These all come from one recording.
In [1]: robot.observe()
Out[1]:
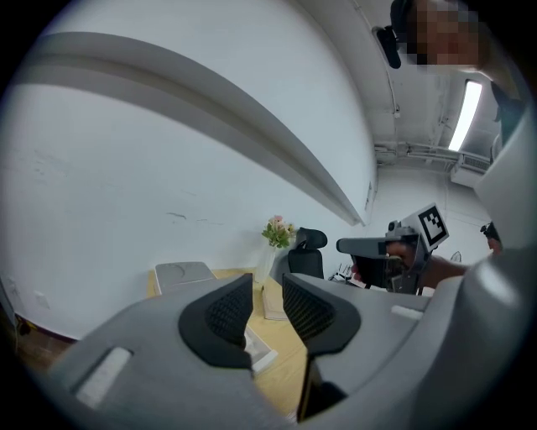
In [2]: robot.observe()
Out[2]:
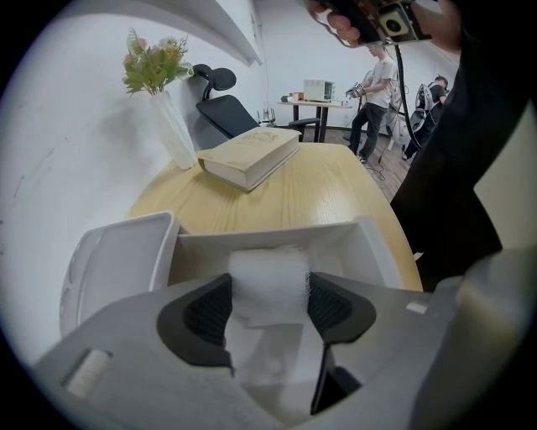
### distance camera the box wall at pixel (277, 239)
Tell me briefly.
The camera is 0.118 metres from the box wall at pixel (277, 239).

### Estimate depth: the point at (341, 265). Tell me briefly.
Looks like 0.135 metres.

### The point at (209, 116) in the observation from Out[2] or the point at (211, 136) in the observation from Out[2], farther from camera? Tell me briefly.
Probably the point at (211, 136) in the observation from Out[2].

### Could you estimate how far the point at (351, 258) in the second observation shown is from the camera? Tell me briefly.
About 0.114 metres.

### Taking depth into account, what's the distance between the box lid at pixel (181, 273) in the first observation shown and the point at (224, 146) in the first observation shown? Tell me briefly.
I'd say 0.549 metres.

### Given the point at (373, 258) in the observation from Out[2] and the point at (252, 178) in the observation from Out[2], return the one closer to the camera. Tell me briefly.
The point at (373, 258) in the observation from Out[2] is nearer.

